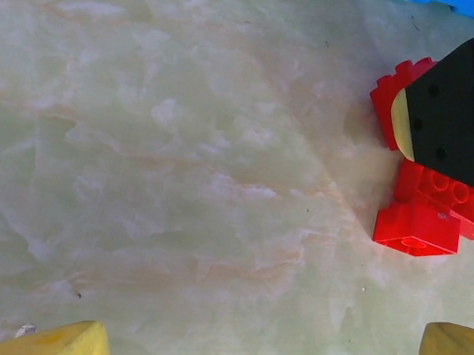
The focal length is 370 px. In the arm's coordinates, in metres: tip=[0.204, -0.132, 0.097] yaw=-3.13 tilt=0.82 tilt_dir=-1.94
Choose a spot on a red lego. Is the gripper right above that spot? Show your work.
Red lego: pixel (391, 85)
Where the gripper would land: (198, 306)
Gap right in the picture: about 0.100 m
Gap up in the picture: about 0.124 m
Picture right, in the arm's axes = (cos(yaw), sin(yaw)) = (cos(-3.13), sin(-3.13)) = (-1.000, -0.012)
Picture up, in the arm's axes = (-sin(yaw), cos(yaw)) = (0.012, -1.000)
Move = gap right * picture right + gap up * picture up = 0.100 * (-1.000, -0.012) + 0.124 * (0.012, -1.000) = (-0.099, -0.125) m
Goal = tip + move = (0.204, -0.132) + (-0.099, -0.125) = (0.105, -0.257) m
Length of the move = sqrt((-0.099)^2 + (-0.125)^2) = 0.159 m
Lined up (within 0.02 m)? 0.159 >= 0.02, so no
